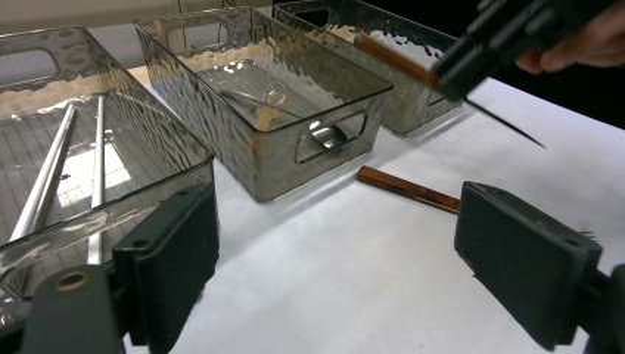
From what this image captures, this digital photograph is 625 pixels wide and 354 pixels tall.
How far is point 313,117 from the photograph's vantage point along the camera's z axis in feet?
0.810

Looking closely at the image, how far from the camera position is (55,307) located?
52 mm

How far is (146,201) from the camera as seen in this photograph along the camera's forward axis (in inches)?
7.16

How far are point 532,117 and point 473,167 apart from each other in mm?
190

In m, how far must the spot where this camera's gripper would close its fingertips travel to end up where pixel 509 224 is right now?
0.054

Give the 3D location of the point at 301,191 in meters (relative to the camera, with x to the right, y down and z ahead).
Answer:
(-0.010, 0.012, 0.295)

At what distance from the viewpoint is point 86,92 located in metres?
0.360

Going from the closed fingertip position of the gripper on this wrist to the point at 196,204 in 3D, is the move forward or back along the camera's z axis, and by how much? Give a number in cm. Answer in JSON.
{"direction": "back", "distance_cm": 2.9}

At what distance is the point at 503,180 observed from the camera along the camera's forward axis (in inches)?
13.36

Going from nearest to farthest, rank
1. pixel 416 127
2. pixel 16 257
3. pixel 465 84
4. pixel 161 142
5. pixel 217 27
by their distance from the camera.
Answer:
1. pixel 16 257
2. pixel 465 84
3. pixel 161 142
4. pixel 416 127
5. pixel 217 27

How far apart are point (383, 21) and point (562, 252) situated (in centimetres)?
51.2

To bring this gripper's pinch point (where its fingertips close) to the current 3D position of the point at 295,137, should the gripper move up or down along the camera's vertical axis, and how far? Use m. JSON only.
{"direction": "up", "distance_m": 0.038}

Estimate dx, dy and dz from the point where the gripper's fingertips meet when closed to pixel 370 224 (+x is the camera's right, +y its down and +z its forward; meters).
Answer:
(0.040, 0.033, 0.161)

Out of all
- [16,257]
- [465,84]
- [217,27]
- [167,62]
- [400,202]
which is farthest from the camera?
[217,27]

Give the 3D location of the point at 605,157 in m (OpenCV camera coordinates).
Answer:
(0.366, -0.025, 0.396)

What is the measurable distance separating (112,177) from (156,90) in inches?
6.14

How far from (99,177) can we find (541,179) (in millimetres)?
439

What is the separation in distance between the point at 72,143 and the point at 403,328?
0.333 metres

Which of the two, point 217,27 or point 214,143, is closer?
point 214,143

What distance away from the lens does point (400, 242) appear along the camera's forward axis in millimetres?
264

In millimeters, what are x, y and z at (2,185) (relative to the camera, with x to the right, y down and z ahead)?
(-254, 6, 260)

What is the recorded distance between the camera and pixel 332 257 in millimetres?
247

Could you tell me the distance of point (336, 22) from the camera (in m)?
0.556

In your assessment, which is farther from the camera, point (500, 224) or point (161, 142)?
point (161, 142)

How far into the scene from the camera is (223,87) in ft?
1.363

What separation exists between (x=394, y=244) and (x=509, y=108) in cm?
33.9

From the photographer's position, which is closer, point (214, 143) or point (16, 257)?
point (16, 257)
